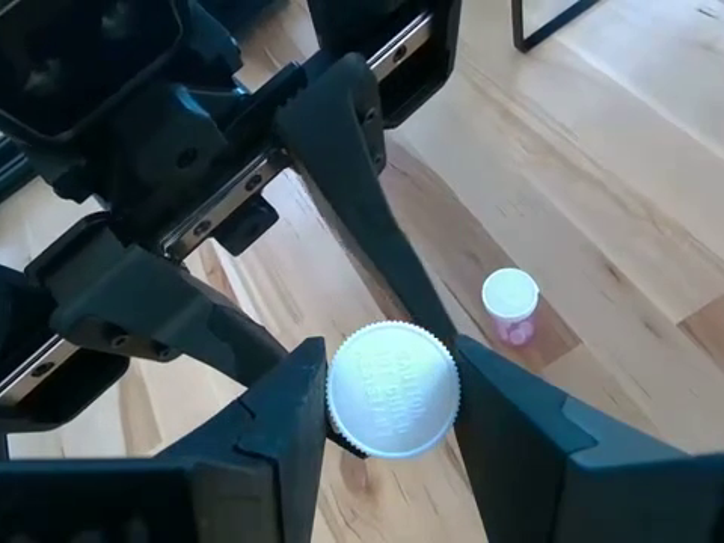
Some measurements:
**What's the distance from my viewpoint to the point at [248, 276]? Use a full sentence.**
The distance between the lens and the point at [248, 276] is 14.8 in.

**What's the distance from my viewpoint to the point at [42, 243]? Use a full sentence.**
The distance between the lens and the point at [42, 243] is 18.5 in.

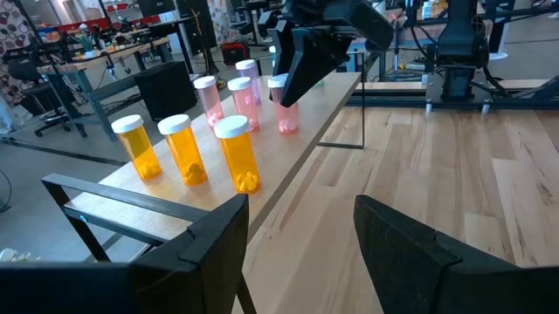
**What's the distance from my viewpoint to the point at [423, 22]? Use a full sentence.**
The distance between the lens and the point at [423, 22] is 56.5 in.

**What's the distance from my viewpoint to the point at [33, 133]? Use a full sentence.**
The distance between the lens and the point at [33, 133] is 138.8 in.

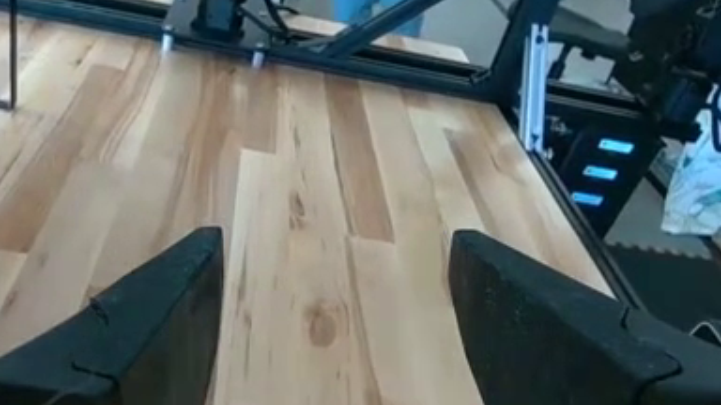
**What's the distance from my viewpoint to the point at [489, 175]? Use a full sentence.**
The distance between the lens and the point at [489, 175] is 25.2 in.

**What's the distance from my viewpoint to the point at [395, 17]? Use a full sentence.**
The distance between the lens and the point at [395, 17] is 28.0 in.

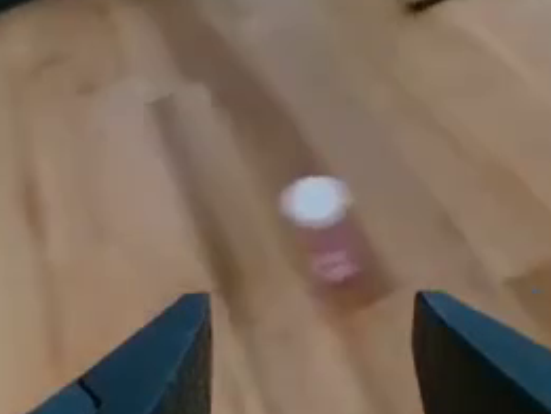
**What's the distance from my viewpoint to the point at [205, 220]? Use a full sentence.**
The distance between the lens and the point at [205, 220] is 16.2 in.

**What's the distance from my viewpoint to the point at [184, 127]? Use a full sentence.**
The distance between the lens and the point at [184, 127] is 18.5 in.

